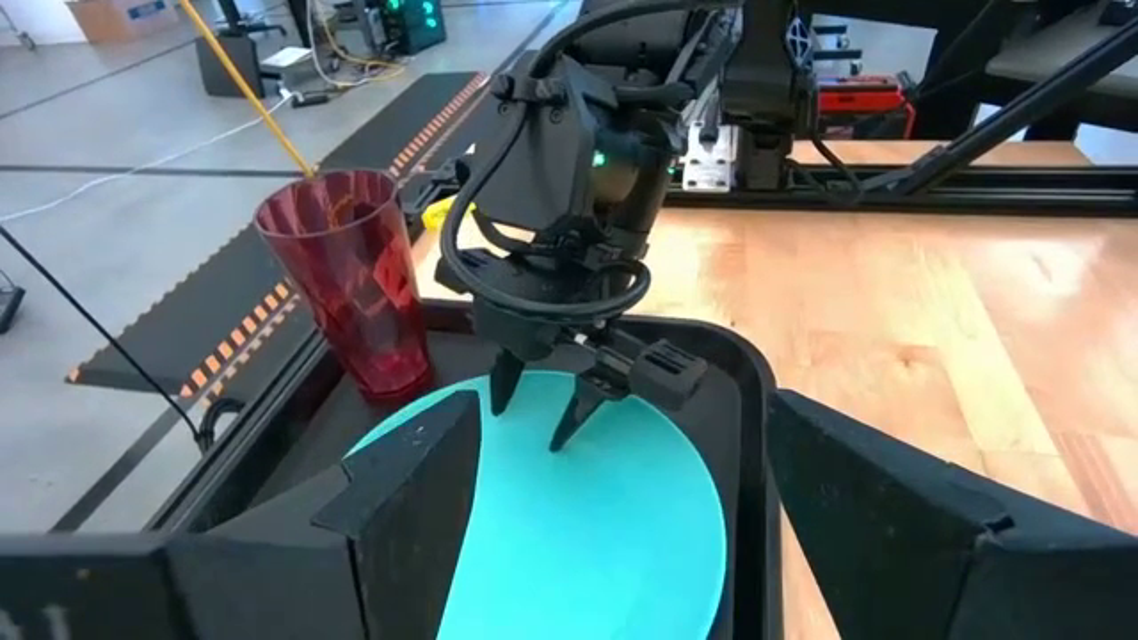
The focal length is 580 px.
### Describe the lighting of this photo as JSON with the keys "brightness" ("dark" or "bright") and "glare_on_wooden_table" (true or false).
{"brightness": "bright", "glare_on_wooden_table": true}

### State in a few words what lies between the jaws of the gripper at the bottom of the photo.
a flat, round turquoise object

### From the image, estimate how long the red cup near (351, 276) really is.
17.1 cm

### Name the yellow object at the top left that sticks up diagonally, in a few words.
a thin yellow stick or straw

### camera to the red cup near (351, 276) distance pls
36.6 cm

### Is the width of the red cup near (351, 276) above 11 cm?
Nope

